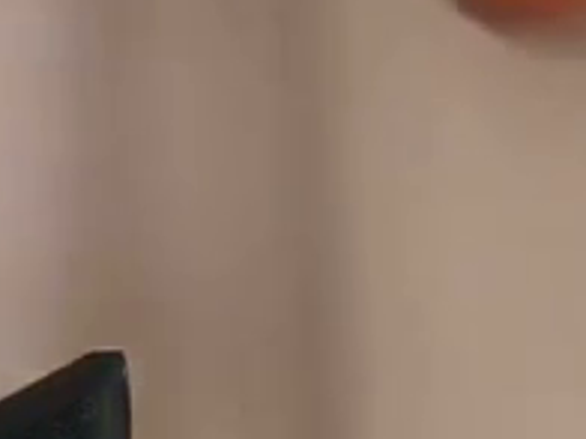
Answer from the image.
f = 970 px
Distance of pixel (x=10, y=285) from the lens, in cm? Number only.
27.4
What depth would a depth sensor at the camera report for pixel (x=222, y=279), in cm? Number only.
28.5
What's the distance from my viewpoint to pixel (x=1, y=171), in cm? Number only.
27.5
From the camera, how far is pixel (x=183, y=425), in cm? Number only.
28.1
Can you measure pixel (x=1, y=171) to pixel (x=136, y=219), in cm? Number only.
3.9
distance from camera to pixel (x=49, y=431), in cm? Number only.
8.5
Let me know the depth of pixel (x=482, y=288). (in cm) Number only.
25.5
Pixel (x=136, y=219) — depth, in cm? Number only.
28.1
